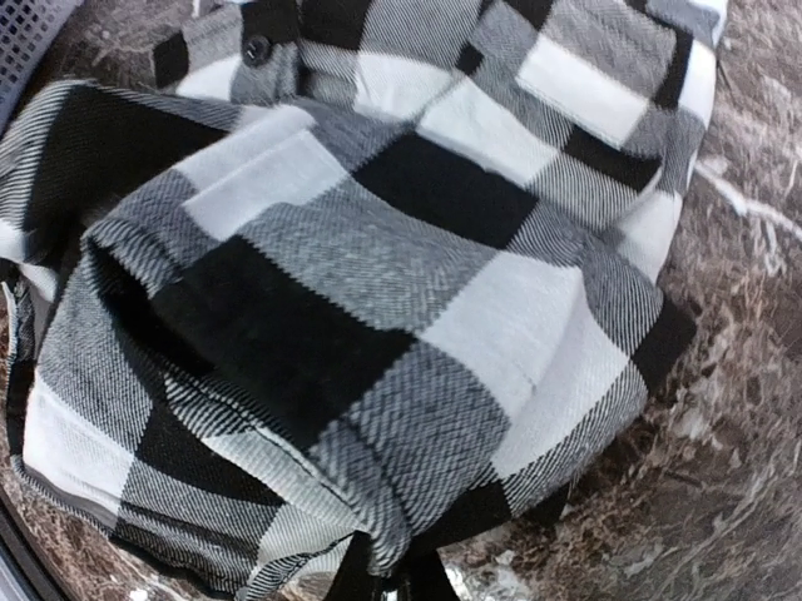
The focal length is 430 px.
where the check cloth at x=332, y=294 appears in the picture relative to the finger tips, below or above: above
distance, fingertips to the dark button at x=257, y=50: 152 millimetres
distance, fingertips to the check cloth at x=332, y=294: 57 millimetres
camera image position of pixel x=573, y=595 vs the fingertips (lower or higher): lower
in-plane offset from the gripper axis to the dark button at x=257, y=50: left by 47 millimetres; up by 111 millimetres
